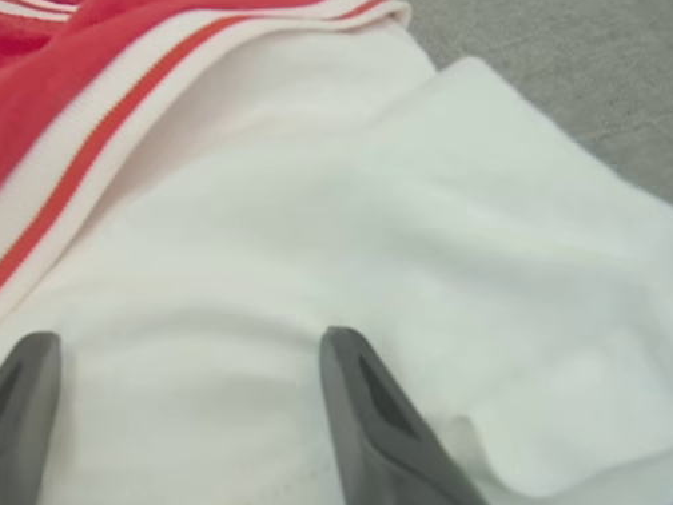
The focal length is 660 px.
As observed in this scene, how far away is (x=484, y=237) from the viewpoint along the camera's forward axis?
0.121 metres

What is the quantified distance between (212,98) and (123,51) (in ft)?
0.067

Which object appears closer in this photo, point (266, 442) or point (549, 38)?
point (266, 442)

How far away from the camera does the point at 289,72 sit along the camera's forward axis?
0.489 feet

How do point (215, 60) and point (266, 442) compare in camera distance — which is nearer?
point (266, 442)

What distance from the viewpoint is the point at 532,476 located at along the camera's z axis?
0.095 meters

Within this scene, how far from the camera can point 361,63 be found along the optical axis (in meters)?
0.154

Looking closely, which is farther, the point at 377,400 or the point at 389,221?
the point at 389,221

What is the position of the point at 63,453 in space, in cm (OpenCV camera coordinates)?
(-4.3, 3.2, 9.7)

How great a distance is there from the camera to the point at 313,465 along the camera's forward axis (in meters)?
0.098

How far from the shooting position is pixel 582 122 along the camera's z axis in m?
0.142

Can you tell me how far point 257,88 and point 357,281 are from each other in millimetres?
52

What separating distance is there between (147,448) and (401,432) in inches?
1.58

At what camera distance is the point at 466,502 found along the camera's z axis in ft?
0.251

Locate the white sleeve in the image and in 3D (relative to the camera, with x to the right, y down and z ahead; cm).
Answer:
(291,242), at (-0.8, -0.2, 12.5)

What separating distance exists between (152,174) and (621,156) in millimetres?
89

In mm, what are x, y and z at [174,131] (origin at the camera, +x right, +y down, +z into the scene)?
(-34, -25, 138)

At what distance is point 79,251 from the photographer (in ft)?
0.402
